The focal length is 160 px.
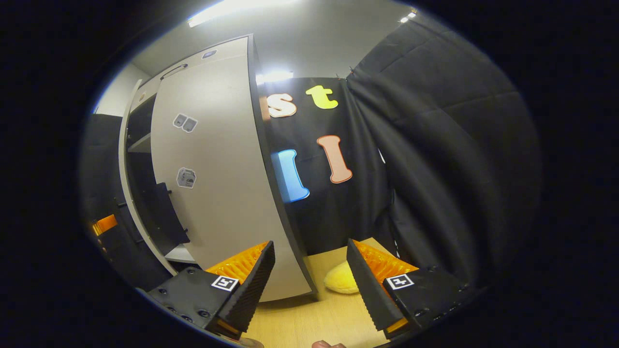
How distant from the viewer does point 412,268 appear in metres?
0.07

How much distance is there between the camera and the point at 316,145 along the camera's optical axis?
33.78 inches

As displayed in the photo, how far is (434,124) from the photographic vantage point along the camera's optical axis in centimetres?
50.2

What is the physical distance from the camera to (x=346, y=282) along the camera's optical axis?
1.359 ft

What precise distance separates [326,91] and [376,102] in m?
0.40

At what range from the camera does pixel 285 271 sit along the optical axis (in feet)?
1.11

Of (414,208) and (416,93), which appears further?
(414,208)

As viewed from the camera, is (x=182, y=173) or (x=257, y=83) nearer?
(x=182, y=173)

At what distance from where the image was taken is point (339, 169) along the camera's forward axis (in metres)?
0.87

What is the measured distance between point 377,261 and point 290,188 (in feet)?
2.20

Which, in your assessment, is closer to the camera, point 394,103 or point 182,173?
point 182,173

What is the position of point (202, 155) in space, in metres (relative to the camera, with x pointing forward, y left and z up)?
(0.248, 0.210, 0.049)

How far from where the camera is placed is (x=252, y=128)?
0.28 meters

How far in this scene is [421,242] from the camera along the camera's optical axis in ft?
2.24

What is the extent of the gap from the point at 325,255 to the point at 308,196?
393mm

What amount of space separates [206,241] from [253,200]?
0.17m

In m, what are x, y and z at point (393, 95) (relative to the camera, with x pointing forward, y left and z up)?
(0.662, -0.466, 0.522)
